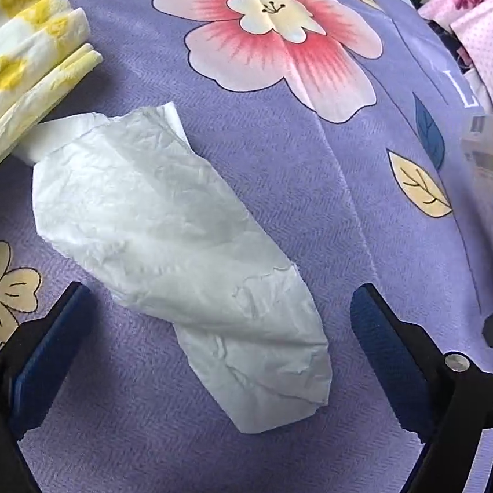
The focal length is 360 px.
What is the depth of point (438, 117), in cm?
21.7
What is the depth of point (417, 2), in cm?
120.0
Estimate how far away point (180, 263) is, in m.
0.104
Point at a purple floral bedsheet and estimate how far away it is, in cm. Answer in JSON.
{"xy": [230, 484], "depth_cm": 9.8}
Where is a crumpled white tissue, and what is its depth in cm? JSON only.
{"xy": [172, 235], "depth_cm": 10.4}
